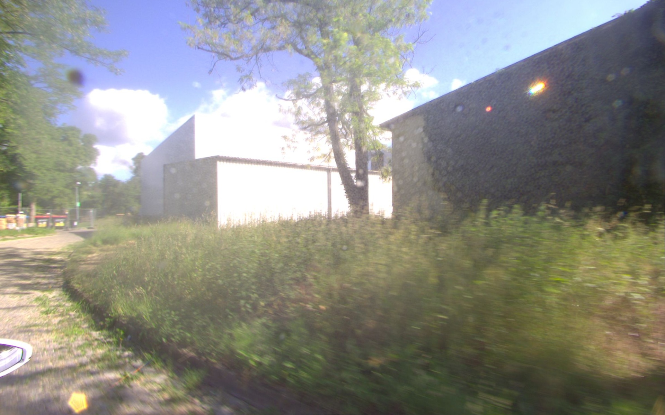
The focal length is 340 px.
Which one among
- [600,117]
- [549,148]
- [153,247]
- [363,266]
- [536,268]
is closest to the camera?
[536,268]

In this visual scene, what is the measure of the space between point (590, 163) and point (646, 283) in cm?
560

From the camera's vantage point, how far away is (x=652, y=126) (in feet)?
22.7

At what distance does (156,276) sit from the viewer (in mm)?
5434

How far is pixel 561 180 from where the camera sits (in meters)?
8.26

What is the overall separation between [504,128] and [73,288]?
1091 centimetres

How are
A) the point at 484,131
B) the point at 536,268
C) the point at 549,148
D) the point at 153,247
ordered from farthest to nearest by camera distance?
the point at 484,131
the point at 549,148
the point at 153,247
the point at 536,268

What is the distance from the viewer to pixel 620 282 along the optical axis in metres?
3.42

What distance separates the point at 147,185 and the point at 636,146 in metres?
88.4

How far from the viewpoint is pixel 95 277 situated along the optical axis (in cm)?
718

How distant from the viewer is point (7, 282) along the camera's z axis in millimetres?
7707

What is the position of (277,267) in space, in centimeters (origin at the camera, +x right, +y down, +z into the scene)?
(-82, 76, 500)

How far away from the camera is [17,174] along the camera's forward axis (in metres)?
35.6

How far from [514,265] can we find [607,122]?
22.2 ft

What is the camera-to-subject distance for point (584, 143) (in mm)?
8049

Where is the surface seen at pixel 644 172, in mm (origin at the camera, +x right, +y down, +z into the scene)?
(6448, -832, 7039)

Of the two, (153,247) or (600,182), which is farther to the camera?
(600,182)

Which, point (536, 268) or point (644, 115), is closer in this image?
point (536, 268)

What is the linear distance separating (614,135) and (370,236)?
659cm

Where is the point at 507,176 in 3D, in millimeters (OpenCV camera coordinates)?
(4690, -966, 9127)

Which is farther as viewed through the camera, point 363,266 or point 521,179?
point 521,179

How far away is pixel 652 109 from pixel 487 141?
3.66 metres

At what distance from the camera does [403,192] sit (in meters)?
12.5
